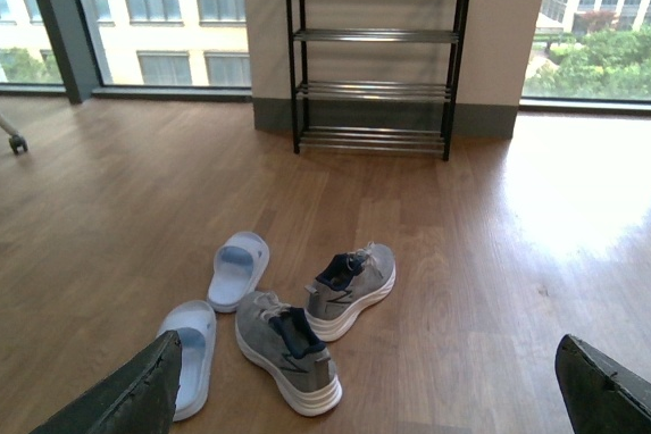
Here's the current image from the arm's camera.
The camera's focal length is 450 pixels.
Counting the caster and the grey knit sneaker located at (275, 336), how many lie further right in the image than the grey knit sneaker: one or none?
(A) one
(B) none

B

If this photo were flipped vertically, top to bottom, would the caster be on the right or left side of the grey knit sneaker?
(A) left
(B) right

A

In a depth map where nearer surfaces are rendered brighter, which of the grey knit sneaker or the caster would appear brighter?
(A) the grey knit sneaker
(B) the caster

A

